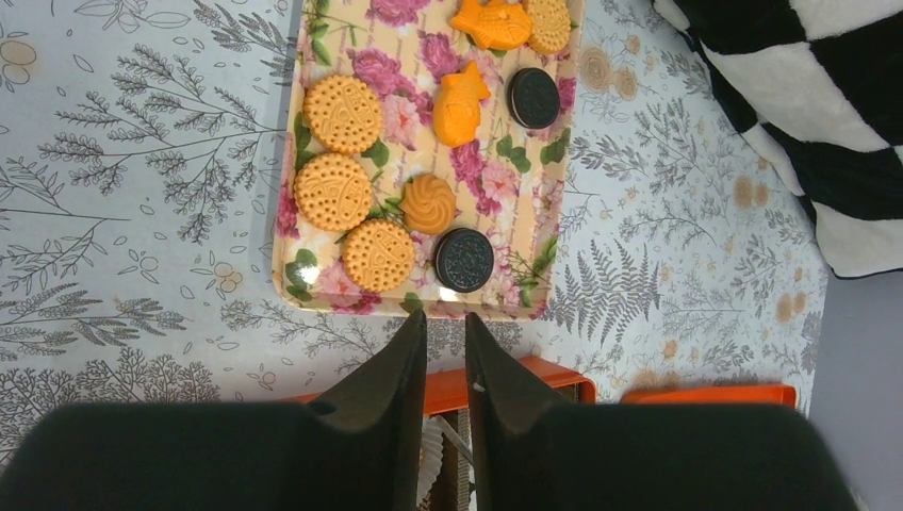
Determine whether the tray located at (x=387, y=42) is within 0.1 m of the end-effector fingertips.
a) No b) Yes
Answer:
a
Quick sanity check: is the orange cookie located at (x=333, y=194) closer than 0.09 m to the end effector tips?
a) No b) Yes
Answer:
a
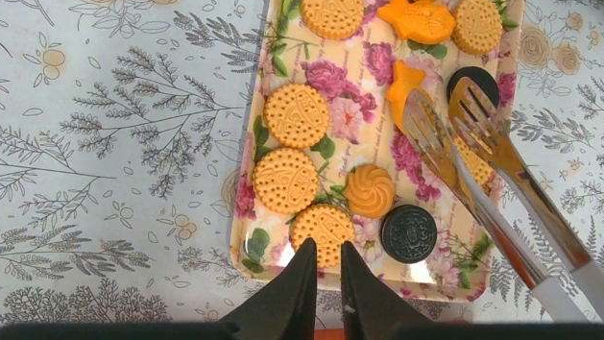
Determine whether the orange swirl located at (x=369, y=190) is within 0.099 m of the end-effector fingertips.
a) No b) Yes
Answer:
a
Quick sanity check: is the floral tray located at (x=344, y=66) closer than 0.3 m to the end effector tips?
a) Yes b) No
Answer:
a
